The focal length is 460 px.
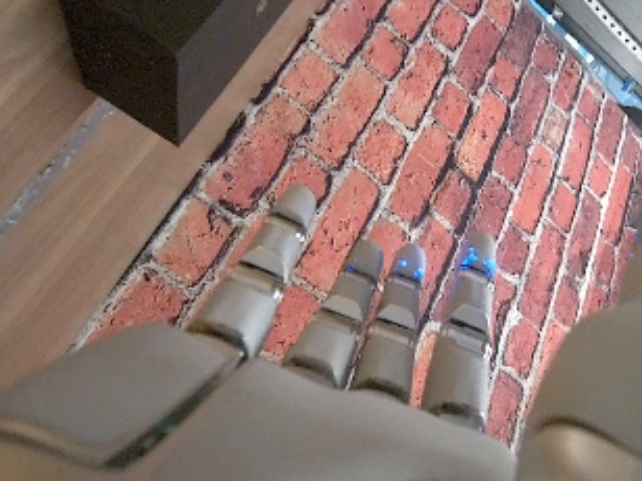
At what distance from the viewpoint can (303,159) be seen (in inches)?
26.26

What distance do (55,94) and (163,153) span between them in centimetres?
19.8

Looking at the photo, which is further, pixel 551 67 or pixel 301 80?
pixel 551 67

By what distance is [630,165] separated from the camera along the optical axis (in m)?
0.913

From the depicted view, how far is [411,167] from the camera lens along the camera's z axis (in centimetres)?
72.1

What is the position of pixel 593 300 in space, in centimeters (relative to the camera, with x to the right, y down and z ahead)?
(49.7, 10.0, 76.2)

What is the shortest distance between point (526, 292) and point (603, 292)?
7.57 inches

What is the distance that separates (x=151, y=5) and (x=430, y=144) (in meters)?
0.580

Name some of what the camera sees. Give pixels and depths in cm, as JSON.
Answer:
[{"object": "box", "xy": [196, 7], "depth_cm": 23.0}]

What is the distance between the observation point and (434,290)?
664mm

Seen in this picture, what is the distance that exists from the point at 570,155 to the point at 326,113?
0.501m

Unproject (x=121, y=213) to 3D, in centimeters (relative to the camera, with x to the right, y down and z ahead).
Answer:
(-16.5, -1.9, 45.2)

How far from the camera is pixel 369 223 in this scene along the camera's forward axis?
2.184ft

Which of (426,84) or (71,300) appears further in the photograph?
(426,84)

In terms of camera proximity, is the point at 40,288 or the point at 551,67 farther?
the point at 551,67

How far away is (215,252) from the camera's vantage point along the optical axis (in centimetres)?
59.3

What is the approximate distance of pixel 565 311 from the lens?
73.5 centimetres

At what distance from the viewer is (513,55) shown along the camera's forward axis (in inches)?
34.79
